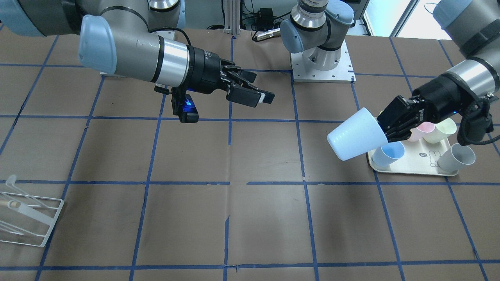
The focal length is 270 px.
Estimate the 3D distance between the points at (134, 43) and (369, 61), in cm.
102.9
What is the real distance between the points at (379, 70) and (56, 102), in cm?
124.8
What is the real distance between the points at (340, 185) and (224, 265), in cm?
42.8
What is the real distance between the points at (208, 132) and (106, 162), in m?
0.338
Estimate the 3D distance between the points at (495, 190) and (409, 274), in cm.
43.1
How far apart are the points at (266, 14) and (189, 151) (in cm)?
177.5
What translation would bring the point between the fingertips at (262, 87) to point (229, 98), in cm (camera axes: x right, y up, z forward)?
-6.1, -3.8, -9.6
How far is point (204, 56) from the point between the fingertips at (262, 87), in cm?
14.9
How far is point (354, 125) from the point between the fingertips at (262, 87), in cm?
20.0
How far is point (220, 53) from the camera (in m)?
1.136
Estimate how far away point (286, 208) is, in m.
0.822
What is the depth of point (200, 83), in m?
0.468
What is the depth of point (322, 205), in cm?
83.0
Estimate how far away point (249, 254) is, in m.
0.749
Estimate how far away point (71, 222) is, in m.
0.770
